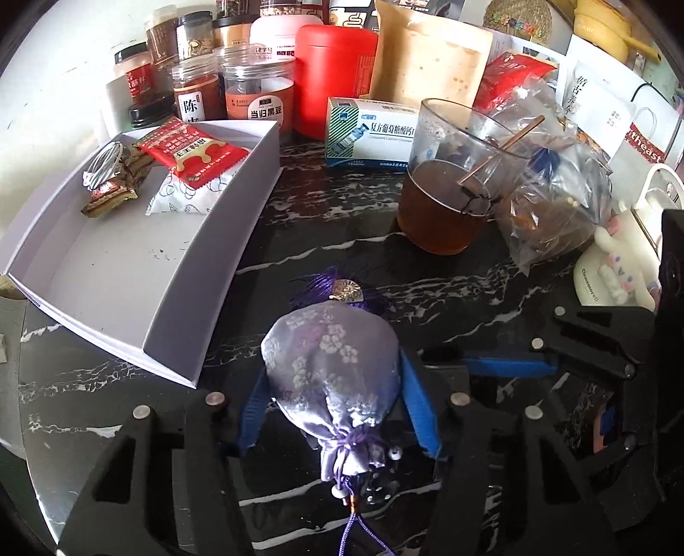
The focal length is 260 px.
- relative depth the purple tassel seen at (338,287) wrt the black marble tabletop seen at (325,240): -2.8 in.
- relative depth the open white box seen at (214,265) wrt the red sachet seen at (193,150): -1.4 in.
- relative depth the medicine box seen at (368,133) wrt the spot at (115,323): 4.0 in.
